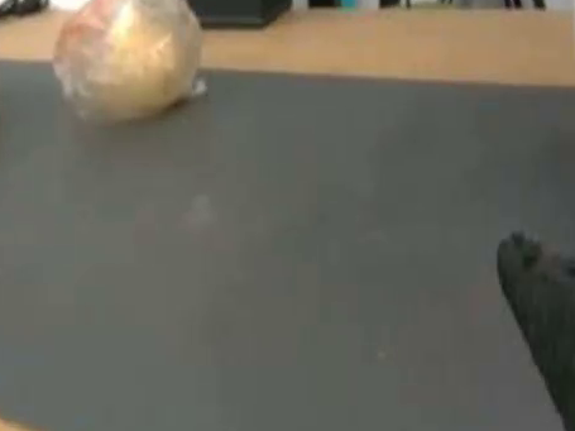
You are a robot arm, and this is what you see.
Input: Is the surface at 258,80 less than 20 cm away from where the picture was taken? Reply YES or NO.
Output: NO
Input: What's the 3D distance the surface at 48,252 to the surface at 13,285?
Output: 3 cm
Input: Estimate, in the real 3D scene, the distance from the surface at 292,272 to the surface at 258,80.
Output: 28 cm
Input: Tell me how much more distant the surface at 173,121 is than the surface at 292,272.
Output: 18 cm
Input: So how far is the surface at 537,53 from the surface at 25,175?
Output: 46 cm
